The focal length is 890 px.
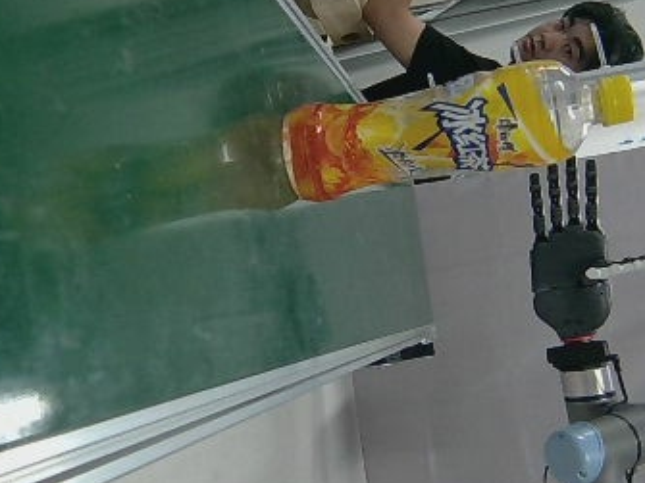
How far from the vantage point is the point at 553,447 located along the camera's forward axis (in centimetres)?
119.5

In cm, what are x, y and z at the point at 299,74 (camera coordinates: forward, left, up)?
(65.3, 1.7, 12.4)

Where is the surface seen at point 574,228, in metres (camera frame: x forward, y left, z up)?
(1.324, -0.370, 0.020)

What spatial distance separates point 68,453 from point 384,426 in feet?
4.946

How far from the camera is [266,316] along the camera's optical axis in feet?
1.543

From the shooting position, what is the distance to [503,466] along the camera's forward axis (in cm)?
166.5

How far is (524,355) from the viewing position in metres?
1.662

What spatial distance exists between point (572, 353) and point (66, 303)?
1.145 m

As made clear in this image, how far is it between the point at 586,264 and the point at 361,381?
0.573 metres

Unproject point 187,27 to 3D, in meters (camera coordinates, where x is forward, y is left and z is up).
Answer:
(0.406, 0.063, 0.099)

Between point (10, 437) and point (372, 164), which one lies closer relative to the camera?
point (10, 437)

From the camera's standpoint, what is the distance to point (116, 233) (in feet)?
0.976

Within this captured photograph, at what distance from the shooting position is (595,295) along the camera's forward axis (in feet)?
4.269

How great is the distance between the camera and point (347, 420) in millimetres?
1634

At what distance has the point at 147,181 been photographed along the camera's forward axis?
33.1 cm

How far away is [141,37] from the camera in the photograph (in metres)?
0.345

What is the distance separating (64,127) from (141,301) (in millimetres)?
72

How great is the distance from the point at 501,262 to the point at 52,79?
1475mm

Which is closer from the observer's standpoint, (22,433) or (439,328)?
(22,433)

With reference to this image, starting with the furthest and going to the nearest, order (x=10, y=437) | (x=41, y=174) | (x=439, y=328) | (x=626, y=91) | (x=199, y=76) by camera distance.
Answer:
(x=439, y=328) > (x=626, y=91) > (x=199, y=76) > (x=41, y=174) > (x=10, y=437)

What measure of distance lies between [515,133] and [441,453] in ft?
4.045

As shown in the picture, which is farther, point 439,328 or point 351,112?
point 439,328

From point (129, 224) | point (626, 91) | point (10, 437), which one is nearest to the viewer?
point (10, 437)
